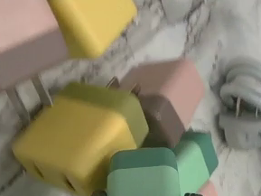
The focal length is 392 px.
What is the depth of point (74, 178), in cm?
15.3
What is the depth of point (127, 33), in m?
0.22
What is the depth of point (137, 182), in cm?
13.8
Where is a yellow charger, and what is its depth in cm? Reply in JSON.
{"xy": [74, 134], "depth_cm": 15.8}
